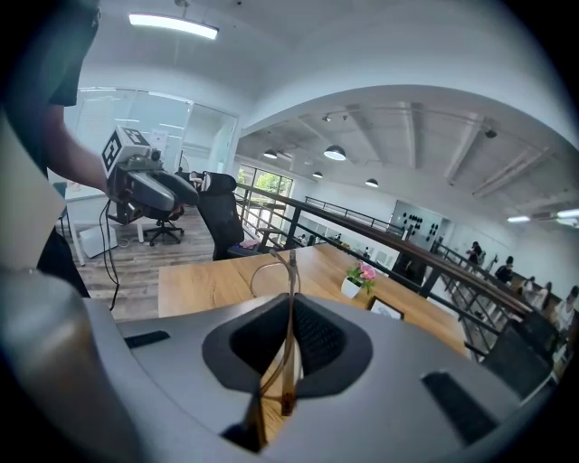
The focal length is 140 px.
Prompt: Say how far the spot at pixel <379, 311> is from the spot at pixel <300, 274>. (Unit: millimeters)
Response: 345 mm.

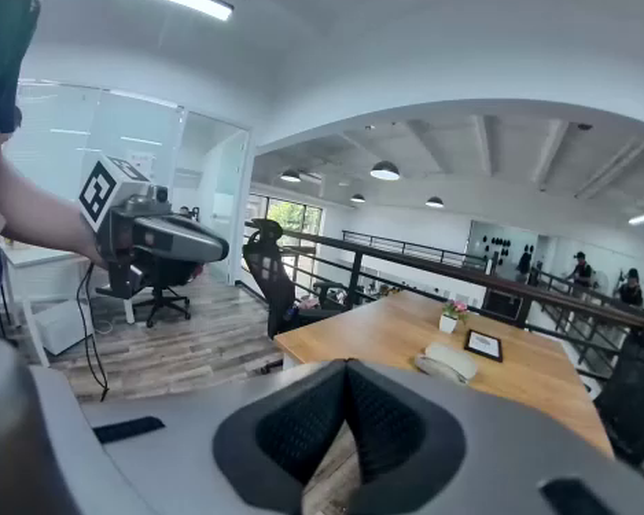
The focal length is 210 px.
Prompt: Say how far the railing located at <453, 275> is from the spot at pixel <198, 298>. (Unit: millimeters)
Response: 2820 mm.

